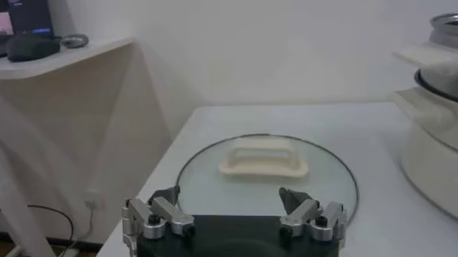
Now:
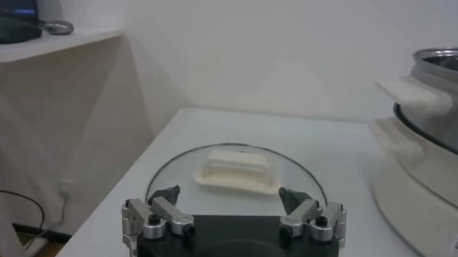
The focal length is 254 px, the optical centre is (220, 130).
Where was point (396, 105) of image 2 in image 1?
[418, 73]
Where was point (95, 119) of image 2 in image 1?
[115, 127]
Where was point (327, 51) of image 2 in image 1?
[337, 34]
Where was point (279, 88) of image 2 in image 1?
[292, 76]
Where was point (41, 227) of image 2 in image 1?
[71, 238]
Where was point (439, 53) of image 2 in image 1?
[456, 17]
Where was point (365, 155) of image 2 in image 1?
[387, 132]
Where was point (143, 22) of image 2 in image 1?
[152, 27]
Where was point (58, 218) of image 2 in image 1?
[86, 228]
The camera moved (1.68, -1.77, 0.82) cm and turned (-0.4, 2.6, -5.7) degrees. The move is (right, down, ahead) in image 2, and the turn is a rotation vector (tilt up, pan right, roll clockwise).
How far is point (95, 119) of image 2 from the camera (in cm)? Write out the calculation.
Match in image 1: (115, 127)
Lens distortion: small
With the camera's turn undone = (115, 127) rotated by (0.4, -2.6, 5.7) degrees = (102, 114)
Shift in x = 102 − 95 = 7 px, too small to triangulate
Estimated depth ≈ 83.6 cm
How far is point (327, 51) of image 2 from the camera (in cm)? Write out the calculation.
Match in image 1: (337, 34)
Lens distortion: small
With the camera's turn undone = (337, 34) rotated by (0.4, -2.6, 5.7) degrees = (332, 45)
Shift in y = 45 − 51 = -6 px, too small to triangulate
Estimated depth ≈ 59.3 cm
